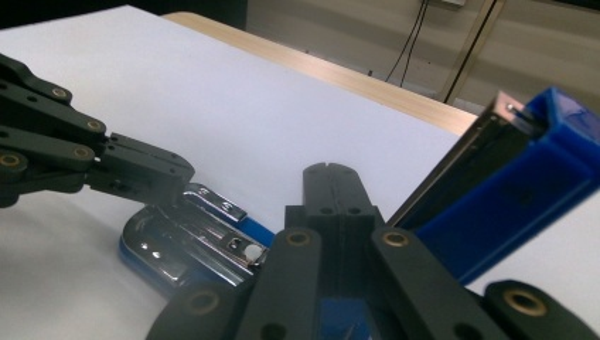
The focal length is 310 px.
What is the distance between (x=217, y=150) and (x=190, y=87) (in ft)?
0.332

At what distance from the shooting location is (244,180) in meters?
0.212

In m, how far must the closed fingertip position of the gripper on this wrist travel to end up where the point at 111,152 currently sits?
0.094

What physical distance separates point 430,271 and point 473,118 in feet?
1.173

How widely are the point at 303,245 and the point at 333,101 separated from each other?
25.8cm

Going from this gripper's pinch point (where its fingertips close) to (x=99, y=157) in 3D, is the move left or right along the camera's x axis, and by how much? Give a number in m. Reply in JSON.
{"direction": "left", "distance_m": 0.095}

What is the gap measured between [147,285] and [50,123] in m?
0.086

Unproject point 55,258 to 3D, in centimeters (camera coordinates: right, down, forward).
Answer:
(-12.4, 4.5, 15.6)

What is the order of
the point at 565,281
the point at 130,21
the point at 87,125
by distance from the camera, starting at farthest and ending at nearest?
1. the point at 130,21
2. the point at 565,281
3. the point at 87,125

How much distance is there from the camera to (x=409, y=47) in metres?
1.260

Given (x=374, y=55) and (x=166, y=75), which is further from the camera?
(x=374, y=55)

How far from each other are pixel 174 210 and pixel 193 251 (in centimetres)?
2.4

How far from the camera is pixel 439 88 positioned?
4.295 ft

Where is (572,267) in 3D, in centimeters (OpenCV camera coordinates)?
(17.1, 6.0, 19.0)

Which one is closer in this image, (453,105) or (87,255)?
(87,255)

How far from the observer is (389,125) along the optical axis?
0.286 metres

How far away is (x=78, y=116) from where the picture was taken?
0.137 m

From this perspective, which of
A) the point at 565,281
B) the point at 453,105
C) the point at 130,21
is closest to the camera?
the point at 565,281

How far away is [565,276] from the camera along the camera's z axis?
184mm

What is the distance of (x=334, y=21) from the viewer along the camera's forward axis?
4.365 feet

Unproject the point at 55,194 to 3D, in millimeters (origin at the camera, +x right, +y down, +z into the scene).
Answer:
(-148, 15, 185)

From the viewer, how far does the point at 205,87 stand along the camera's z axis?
0.981 ft

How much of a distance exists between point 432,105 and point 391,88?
56 millimetres

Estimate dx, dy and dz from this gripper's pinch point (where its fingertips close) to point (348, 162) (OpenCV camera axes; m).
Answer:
(0.030, -0.015, 0.127)

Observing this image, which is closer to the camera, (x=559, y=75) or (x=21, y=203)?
(x=21, y=203)

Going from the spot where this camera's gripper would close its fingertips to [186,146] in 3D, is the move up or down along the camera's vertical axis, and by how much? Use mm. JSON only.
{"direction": "up", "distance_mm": 26}

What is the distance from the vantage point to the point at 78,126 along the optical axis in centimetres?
13.4
